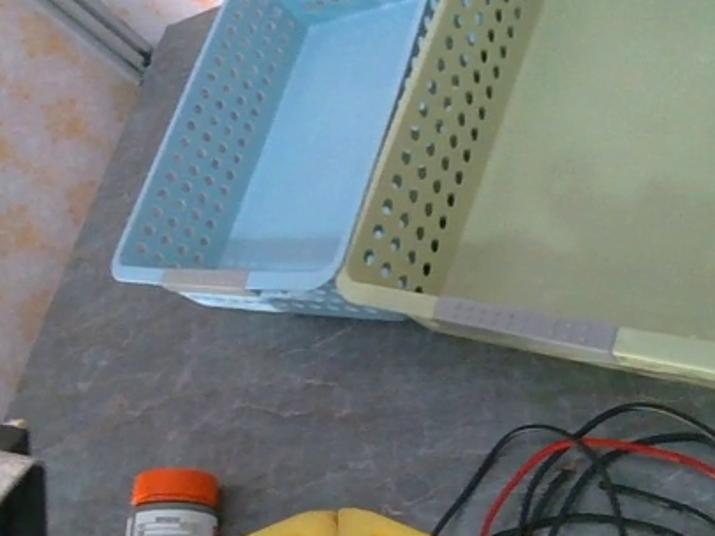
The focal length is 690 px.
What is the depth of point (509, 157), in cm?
41.3
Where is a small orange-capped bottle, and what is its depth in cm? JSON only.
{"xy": [173, 517], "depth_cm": 39.9}
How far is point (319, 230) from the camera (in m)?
0.49
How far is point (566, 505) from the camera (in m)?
0.31
